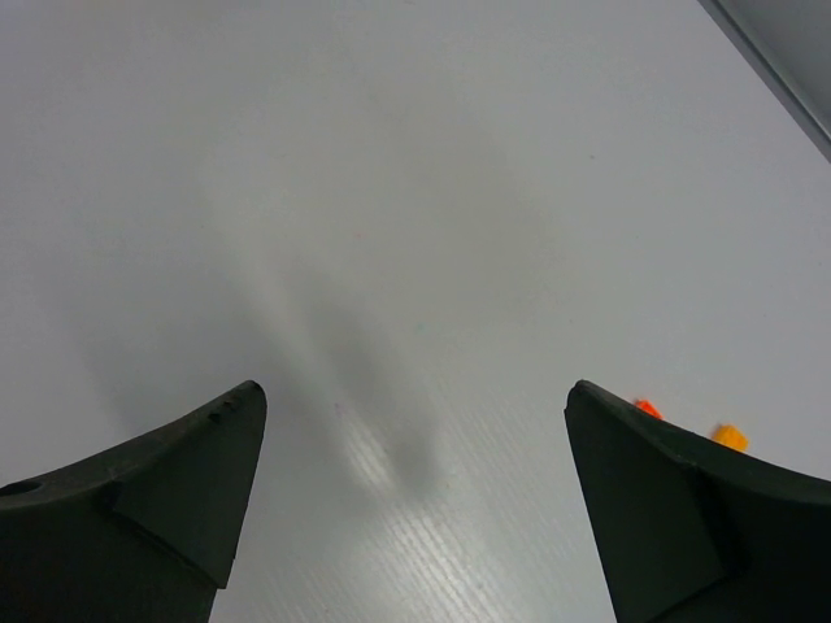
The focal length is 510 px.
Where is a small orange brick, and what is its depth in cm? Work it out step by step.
Position in the image: (729, 431)
Edge pixels: (717, 431), (748, 443)
Size in the image = √((748 − 717)² + (443 − 431)²) = 33 px
Real size ≈ 2.1 cm
Distance from the camera = focal length × real size / size in the image = 510 × 2.1 / 33 = 32.5 cm
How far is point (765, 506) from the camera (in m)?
0.064
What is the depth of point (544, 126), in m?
0.370
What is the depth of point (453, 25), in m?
0.379
